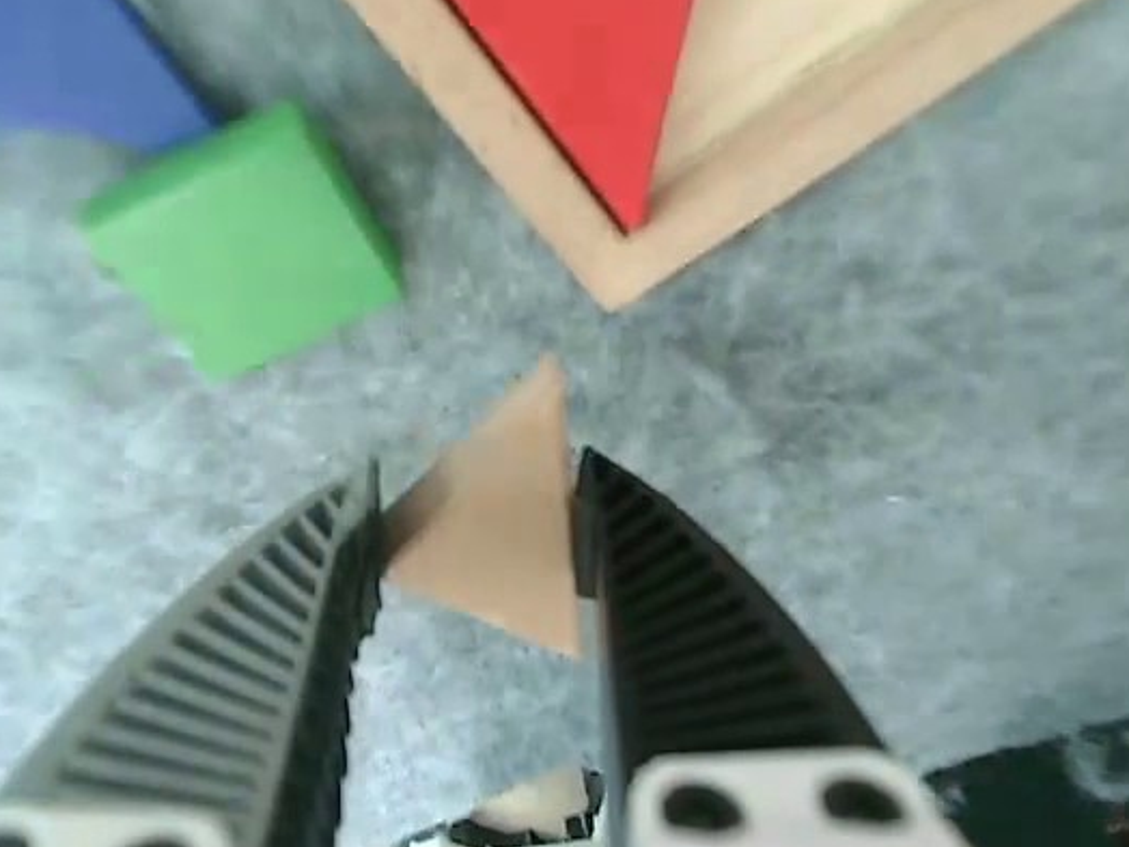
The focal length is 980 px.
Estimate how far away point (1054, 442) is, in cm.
18.0
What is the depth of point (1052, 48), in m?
0.13
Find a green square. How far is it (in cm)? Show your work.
Location: (242, 235)
Opposite edges: (140, 299), (352, 189)
Span in pixels = sqrt((352 - 140)**2 + (299 - 189)**2) = 239 px
Real span ~ 3.5 cm
Distance from the camera = focal length * real span / span in pixels = 980 * 3.5 / 239 = 14.4 cm
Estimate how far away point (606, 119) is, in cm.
13.3
